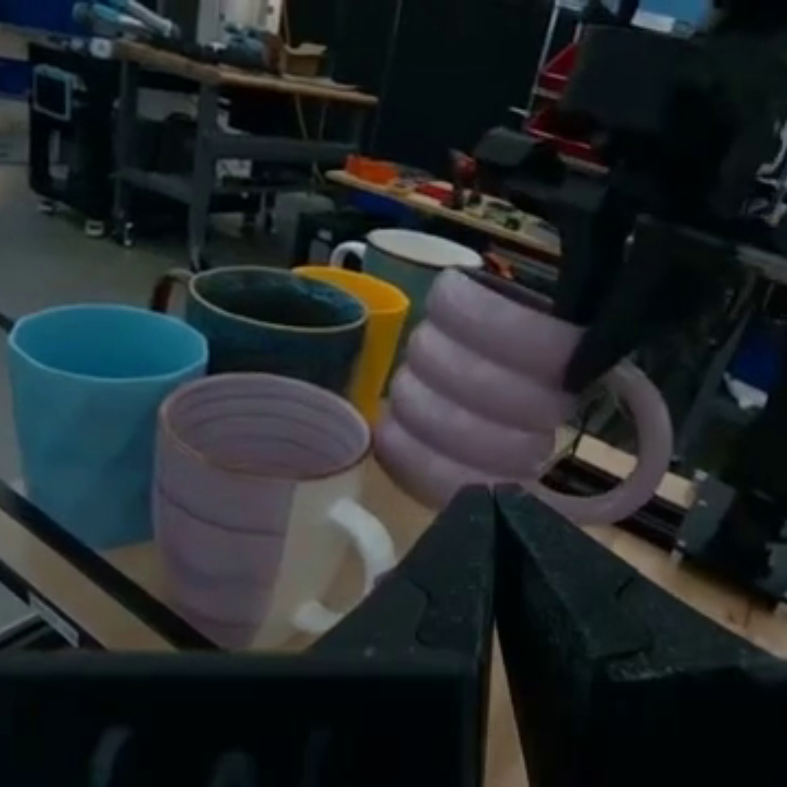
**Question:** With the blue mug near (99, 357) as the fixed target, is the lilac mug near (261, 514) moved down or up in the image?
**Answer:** up

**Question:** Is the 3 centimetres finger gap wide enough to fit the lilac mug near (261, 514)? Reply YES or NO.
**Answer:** NO

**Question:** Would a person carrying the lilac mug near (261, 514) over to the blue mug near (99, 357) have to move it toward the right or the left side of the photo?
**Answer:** left

